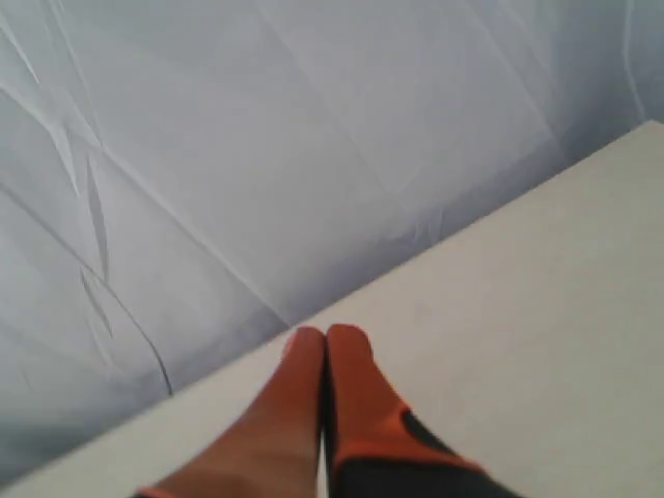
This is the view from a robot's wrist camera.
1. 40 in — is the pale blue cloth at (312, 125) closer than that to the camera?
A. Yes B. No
A
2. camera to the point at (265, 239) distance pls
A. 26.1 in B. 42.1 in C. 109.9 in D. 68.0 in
A
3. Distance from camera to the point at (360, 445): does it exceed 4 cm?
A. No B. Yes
B
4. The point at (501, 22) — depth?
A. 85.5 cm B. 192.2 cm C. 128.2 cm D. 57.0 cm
D
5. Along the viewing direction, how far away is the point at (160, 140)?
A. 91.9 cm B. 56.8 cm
B
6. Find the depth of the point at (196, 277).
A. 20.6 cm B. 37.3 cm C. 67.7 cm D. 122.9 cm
C
